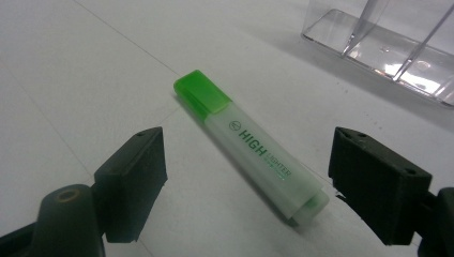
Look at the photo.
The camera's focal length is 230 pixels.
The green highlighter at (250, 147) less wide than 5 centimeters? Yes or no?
Yes.

